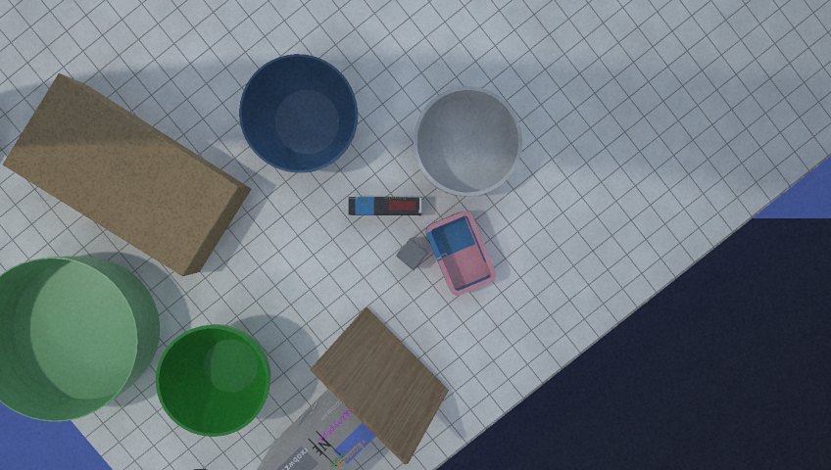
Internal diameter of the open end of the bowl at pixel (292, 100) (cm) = 10
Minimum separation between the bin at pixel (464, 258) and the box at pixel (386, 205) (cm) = 1
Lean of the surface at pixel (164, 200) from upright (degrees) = 90
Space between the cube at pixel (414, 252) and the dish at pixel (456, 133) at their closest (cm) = 5
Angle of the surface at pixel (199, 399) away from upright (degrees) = 32
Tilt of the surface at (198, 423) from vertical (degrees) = 12
